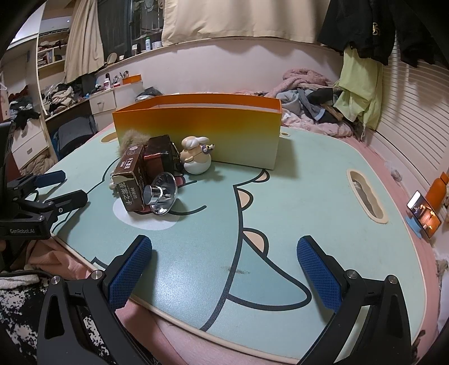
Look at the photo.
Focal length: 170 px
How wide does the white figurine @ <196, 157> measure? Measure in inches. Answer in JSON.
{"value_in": 1.3}
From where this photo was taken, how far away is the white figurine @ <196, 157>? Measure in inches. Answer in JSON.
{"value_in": 6.9}
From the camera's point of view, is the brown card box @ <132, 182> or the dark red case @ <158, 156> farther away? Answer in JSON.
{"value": "dark red case"}
